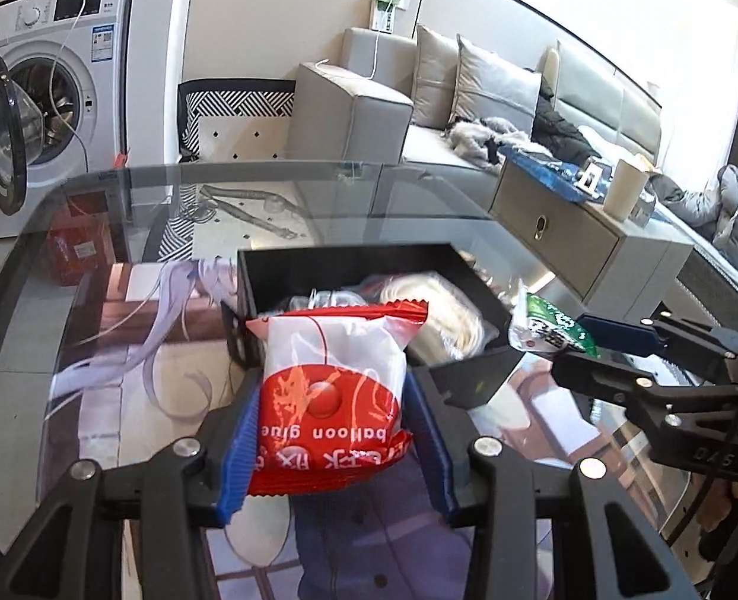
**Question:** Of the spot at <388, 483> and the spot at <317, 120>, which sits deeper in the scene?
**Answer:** spot at <317, 120>

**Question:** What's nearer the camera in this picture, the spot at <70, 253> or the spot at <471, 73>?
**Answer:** spot at <70, 253>

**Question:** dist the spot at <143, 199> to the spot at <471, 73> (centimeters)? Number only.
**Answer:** 136.2

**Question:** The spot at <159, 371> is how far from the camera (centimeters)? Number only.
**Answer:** 23.0

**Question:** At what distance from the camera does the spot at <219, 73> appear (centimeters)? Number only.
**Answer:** 127.2

